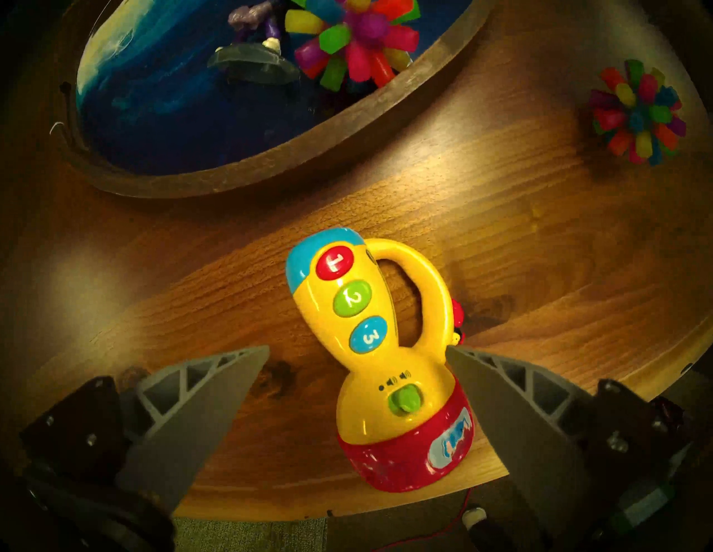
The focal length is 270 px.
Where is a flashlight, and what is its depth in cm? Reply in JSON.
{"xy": [370, 346], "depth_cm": 14.2}
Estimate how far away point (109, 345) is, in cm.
22.4
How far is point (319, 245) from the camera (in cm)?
14.5
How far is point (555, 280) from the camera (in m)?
0.178
